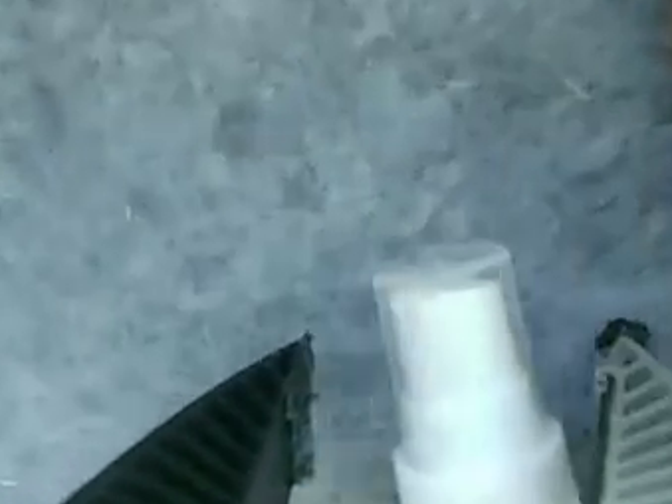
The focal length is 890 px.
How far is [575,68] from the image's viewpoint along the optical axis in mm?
111

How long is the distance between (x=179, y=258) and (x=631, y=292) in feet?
0.20

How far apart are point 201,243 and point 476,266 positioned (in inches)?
1.46

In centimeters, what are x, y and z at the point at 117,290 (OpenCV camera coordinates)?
(-3.0, 0.5, 12.4)

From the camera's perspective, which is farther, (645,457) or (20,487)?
(20,487)

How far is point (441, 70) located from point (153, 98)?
38mm

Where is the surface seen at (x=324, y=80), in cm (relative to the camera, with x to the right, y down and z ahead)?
(-0.2, -2.2, 11.5)

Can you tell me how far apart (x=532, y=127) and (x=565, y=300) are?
0.02 m

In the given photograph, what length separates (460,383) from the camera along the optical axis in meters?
0.11

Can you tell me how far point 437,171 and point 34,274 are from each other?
58mm

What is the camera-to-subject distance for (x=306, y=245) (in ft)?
0.39

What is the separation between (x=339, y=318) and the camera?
0.12 m

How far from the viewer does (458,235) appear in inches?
4.61

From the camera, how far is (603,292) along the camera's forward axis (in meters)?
0.12

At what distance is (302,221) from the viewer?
119 mm

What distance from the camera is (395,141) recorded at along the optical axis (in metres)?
0.12

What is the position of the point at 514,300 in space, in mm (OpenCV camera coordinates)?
(23, 6, 115)

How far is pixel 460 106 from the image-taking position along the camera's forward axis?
4.46 inches

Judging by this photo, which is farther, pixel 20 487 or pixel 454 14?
pixel 20 487

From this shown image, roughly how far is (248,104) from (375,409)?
0.04 meters
